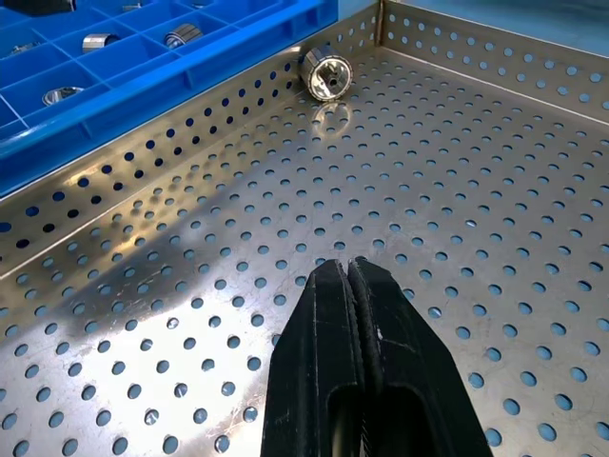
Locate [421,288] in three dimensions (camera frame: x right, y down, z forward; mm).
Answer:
(61, 28, 191)

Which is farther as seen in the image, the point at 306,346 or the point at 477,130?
the point at 477,130

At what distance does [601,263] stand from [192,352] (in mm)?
214

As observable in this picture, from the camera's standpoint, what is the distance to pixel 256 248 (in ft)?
0.70

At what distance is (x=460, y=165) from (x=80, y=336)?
247 mm

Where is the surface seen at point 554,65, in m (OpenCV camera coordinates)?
(0.186, -0.125, 0.270)

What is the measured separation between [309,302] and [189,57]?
23.9 cm

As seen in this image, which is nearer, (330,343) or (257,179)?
(330,343)

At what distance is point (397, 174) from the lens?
24.6 centimetres

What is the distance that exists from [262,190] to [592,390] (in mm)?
198

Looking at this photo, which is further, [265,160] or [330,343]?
[265,160]

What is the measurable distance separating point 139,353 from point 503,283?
0.19 meters

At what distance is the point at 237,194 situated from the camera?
24.7 centimetres

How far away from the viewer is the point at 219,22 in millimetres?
328

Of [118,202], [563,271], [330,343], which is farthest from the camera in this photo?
[118,202]

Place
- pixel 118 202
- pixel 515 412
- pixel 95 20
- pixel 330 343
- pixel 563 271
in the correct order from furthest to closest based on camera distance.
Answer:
pixel 95 20
pixel 118 202
pixel 563 271
pixel 515 412
pixel 330 343

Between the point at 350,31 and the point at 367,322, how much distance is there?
32.7 cm

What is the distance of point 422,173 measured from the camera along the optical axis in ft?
0.80

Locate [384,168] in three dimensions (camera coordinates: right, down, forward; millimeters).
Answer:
(56, -43, 250)

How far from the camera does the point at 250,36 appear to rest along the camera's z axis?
0.888 ft

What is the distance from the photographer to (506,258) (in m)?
0.20

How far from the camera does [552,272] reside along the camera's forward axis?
0.630 feet

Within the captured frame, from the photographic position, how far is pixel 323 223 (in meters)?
0.22
